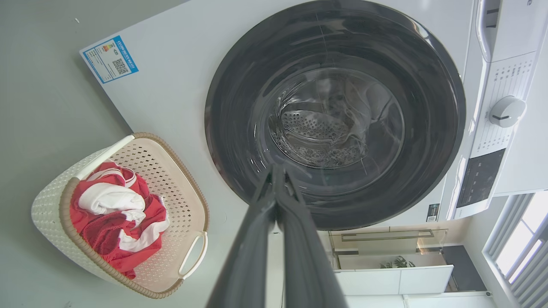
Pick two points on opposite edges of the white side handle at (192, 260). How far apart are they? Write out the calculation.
True size ~ 11.0 cm
Edge pixels: (183, 278), (206, 233)
Apparent size = sqrt((206 - 183)**2 + (278 - 233)**2) = 51 px
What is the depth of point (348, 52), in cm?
33.7
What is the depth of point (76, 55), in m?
0.428
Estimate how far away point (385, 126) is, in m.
0.415
